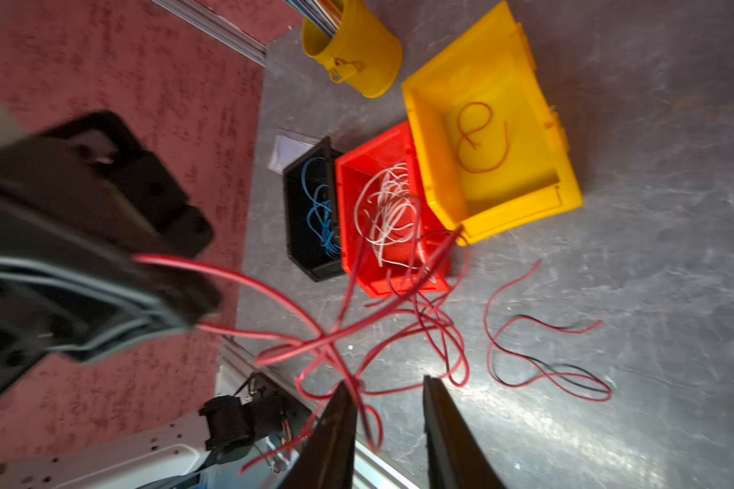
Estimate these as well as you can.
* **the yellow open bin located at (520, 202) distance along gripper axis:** 18.5 centimetres
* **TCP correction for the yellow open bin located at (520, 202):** right: 12.5 centimetres and up: 0.1 centimetres
